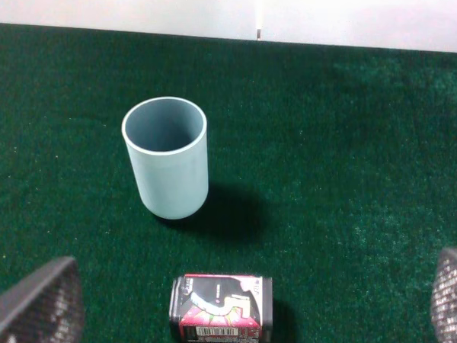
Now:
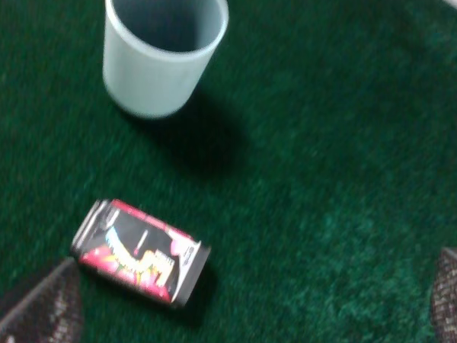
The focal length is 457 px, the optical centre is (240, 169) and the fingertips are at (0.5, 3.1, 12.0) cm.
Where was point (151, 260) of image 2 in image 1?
[231, 302]
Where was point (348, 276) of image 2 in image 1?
[397, 262]
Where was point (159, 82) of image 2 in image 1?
[180, 176]
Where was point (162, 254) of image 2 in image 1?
[237, 294]
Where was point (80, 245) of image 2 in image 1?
[175, 314]
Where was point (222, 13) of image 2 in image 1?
[199, 110]
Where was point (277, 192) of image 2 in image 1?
[306, 227]
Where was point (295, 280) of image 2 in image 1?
[356, 284]
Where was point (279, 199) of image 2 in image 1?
[310, 231]
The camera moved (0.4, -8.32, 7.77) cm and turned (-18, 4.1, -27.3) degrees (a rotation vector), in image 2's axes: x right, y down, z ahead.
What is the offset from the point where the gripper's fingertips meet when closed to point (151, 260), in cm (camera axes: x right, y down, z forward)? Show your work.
Match in image 1: (231, 302)
Lens distortion: small
Corrected for the turn = (231, 302) rotated by (18, -4.1, 27.3) degrees = (175, 135)
Disparity in y = 135 − 260 = -125 px
Pixels from centre = 135 − 169 = -34 px
Depth = (focal length × move down − pixels from centre × move ahead) ÷ disparity = (457 × (-8.32) − (-34) × 7.77) ÷ (-125) = (-3802.24 − (-264.18)) ÷ (-125) = -3538.06 ÷ (-125) = 28.3 cm
Right of the camera = (x − centre x) × depth ÷ focal length = (151 − 240) × 28.3 ÷ 457 = -5.5 cm
Down from the camera = (y − centre y) × depth ÷ focal length = (260 − 169) × 28.3 ÷ 457 = 5.6 cm
From the fingertips = (right, down, depth) − fingertips = (-5.5, 5.6, 28.3) − (0.5, 3.1, 12.0) = (-6.0, 2.5, 16.3) cm
Between the fingers? no
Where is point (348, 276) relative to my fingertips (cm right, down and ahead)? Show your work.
Match in image 1: (397, 262)
Lens distortion: small
Corrected for the turn = (397, 262) rotated by (18, -4.1, 27.3) degrees = (334, 173)
Disparity in y = 173 − 276 = -103 px
Pixels from centre = 173 − 169 = 4 px
Depth = (focal length × move down − pixels from centre × move ahead) ÷ disparity = (457 × (-8.32) − 4 × 7.77) ÷ (-103) = (-3802.24 − 31.08) ÷ (-103) = -3833.32 ÷ (-103) = 37.2 cm
Right of the camera = (x − centre x) × depth ÷ focal length = (348 − 240) × 37.2 ÷ 457 = 8.8 cm
Down from the camera = (y − centre y) × depth ÷ focal length = (276 − 169) × 37.2 ÷ 457 = 8.7 cm
From the fingertips = (right, down, depth) − fingertips = (8.8, 8.7, 37.2) − (0.5, 3.1, 12.0) = (8.3, 5.6, 25.2) cm
Between the fingers? no
